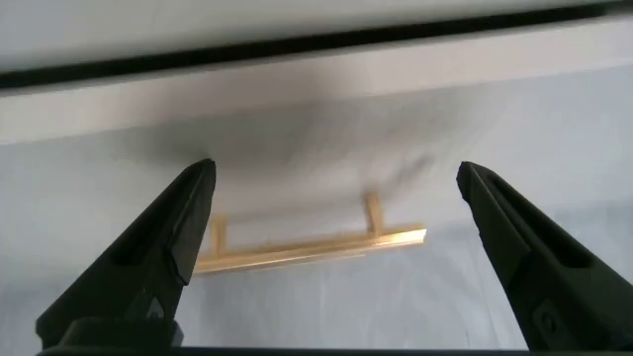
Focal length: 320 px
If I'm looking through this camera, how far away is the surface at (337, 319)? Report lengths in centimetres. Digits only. 59.9
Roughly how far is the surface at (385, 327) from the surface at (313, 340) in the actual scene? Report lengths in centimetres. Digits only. 13.6
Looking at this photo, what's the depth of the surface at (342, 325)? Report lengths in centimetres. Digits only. 59.9
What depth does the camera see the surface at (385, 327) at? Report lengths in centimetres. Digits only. 59.9
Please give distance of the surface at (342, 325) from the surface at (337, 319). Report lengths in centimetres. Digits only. 1.4
